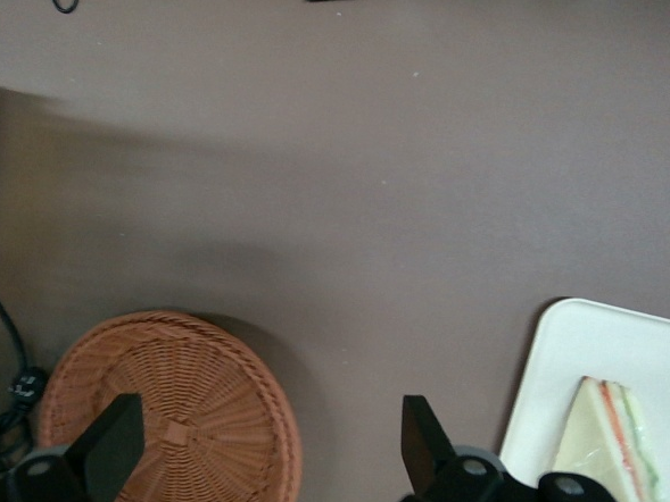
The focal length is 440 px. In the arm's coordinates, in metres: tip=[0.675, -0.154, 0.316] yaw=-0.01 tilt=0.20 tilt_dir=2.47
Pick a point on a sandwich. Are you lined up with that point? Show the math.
Sandwich: at (613, 445)
Going straight down, the gripper lands at: (343, 294)
Offset right in the picture: about 0.258 m
Offset up in the picture: about -0.141 m
Picture right, in the arm's axes = (cos(yaw), sin(yaw)) = (cos(-0.01), sin(-0.01)) = (1.000, -0.010)
Picture up, in the arm's axes = (-sin(yaw), cos(yaw)) = (0.010, 1.000)
Move = offset right * picture right + offset up * picture up = 0.258 * (1.000, -0.010) + (-0.141) * (0.010, 1.000) = (0.257, -0.144) m
New position = tip + move = (0.675, -0.154) + (0.257, -0.144) = (0.932, -0.298) m
Distance to move = sqrt(0.257^2 + (-0.144)^2) = 0.295 m
Lined up (within 0.02 m)? 0.295 >= 0.02, so no
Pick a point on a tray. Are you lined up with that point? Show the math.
Tray: at (590, 342)
Going straight down, the gripper lands at: (343, 294)
Offset right in the picture: about 0.245 m
Offset up in the picture: about -0.047 m
Picture right, in the arm's axes = (cos(yaw), sin(yaw)) = (cos(-0.01), sin(-0.01)) = (1.000, -0.010)
Picture up, in the arm's axes = (-sin(yaw), cos(yaw)) = (0.010, 1.000)
Move = offset right * picture right + offset up * picture up = 0.245 * (1.000, -0.010) + (-0.047) * (0.010, 1.000) = (0.245, -0.049) m
New position = tip + move = (0.675, -0.154) + (0.245, -0.049) = (0.920, -0.203) m
Distance to move = sqrt(0.245^2 + (-0.049)^2) = 0.250 m
Lined up (within 0.02 m)? 0.250 >= 0.02, so no
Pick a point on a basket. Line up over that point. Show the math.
Basket: at (170, 423)
Going straight down, the gripper lands at: (343, 294)
Offset right in the picture: about -0.199 m
Offset up in the picture: about -0.148 m
Picture right, in the arm's axes = (cos(yaw), sin(yaw)) = (cos(-0.01), sin(-0.01)) = (1.000, -0.010)
Picture up, in the arm's axes = (-sin(yaw), cos(yaw)) = (0.010, 1.000)
Move = offset right * picture right + offset up * picture up = -0.199 * (1.000, -0.010) + (-0.148) * (0.010, 1.000) = (-0.200, -0.146) m
New position = tip + move = (0.675, -0.154) + (-0.200, -0.146) = (0.475, -0.300) m
Distance to move = sqrt((-0.200)^2 + (-0.146)^2) = 0.248 m
Lined up before moving (within 0.02 m)? 0.248 >= 0.02, so no
